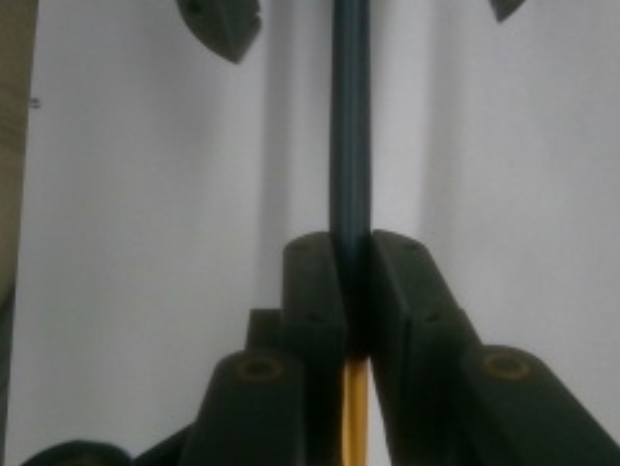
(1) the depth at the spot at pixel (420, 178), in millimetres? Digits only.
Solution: 158
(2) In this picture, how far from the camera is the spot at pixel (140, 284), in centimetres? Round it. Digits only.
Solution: 16
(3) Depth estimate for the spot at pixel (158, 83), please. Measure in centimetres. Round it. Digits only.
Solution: 16
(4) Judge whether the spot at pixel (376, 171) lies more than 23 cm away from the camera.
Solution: No.
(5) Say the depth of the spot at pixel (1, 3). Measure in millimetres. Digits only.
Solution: 188
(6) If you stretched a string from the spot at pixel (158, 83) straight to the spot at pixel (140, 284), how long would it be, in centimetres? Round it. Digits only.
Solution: 6
